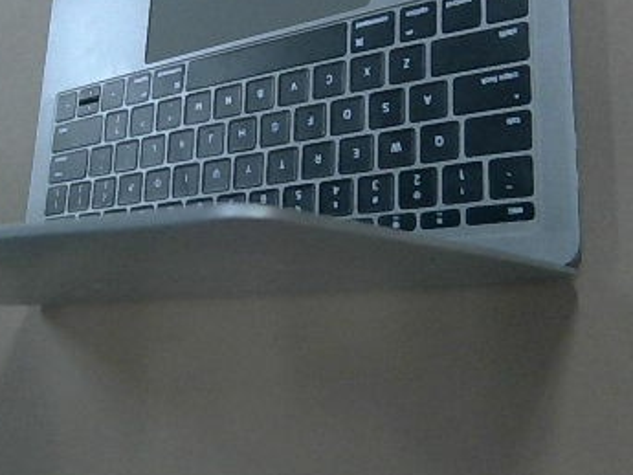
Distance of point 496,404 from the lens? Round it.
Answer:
Point 496,404 sits about 33 cm away.
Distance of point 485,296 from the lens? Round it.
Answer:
Point 485,296 sits about 34 cm away.
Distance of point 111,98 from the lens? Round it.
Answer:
Point 111,98 sits about 46 cm away.
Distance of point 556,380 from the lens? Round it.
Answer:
Point 556,380 sits about 32 cm away.
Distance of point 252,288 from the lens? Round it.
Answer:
Point 252,288 sits about 35 cm away.
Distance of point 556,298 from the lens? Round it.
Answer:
Point 556,298 sits about 33 cm away.
